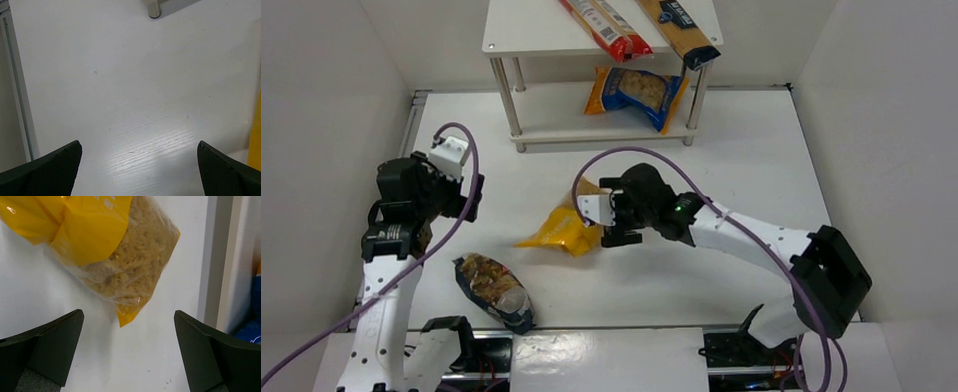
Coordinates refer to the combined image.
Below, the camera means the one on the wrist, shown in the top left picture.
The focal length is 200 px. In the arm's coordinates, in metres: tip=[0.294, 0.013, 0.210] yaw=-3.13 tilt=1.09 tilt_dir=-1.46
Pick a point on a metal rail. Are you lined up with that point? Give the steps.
Metal rail: at (16, 88)
Where the gripper would land if lowered vertically: (165, 153)
Offset right in the picture: about -0.327 m
Offset up in the picture: about 0.142 m
Picture right, in the arm's axes = (cos(yaw), sin(yaw)) = (cos(-3.13), sin(-3.13)) = (-1.000, -0.012)
Picture up, in the arm's axes = (-sin(yaw), cos(yaw)) = (0.012, -1.000)
Move = offset right * picture right + offset up * picture up = -0.327 * (-1.000, -0.012) + 0.142 * (0.012, -1.000) = (0.329, -0.138) m
Target = tip + move = (0.294, 0.013) + (0.329, -0.138) = (0.623, -0.125) m
Distance to move = sqrt(0.329^2 + (-0.138)^2) = 0.357 m
Lined up (within 0.02 m)? 0.357 >= 0.02, so no
